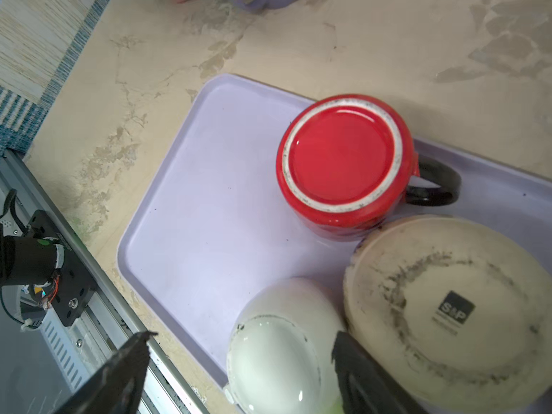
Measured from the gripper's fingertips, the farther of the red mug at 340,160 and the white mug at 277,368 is the red mug.
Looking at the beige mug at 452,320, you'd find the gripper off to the left in this shot.
